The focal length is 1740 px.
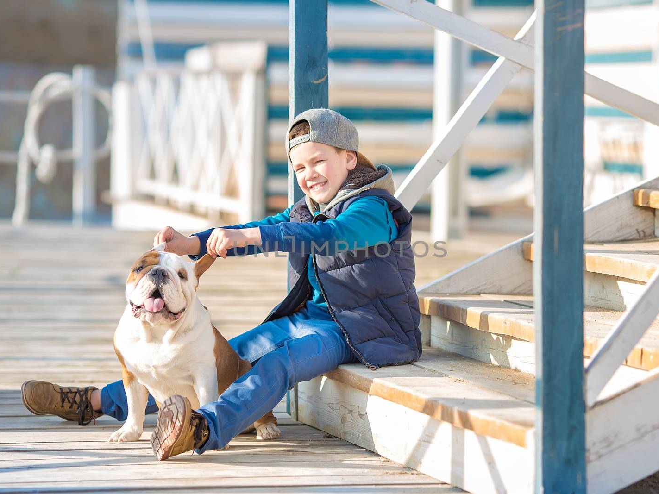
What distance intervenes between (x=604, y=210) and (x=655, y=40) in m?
6.73

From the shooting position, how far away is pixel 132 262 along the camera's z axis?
37.4 ft

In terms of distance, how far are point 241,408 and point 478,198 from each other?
1123cm

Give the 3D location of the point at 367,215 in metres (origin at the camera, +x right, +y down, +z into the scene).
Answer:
(0.10, -0.08, 4.65)

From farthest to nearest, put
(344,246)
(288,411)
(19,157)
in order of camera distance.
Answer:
(19,157)
(288,411)
(344,246)

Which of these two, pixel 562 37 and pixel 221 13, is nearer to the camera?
pixel 562 37

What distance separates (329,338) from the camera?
194 inches

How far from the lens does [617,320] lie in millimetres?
4941

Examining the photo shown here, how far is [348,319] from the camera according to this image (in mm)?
4824

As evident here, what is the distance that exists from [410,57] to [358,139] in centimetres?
1161

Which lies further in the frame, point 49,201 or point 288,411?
point 49,201

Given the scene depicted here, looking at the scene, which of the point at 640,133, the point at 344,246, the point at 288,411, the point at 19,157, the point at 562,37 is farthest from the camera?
the point at 19,157

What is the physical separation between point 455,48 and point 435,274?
2.25 metres

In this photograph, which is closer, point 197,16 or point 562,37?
point 562,37

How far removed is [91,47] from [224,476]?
24.9 meters

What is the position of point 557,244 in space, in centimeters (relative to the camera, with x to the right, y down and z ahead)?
(46, 0, 346)

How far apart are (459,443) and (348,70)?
40.4 feet

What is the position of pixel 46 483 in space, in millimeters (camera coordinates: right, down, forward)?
(-661, 551, 4062)

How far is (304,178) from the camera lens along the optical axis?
4.97 meters

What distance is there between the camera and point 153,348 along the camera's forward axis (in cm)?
456

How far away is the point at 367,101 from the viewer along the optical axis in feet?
53.6

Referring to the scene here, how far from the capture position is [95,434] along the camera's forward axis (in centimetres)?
495

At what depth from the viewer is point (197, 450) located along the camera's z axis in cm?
443
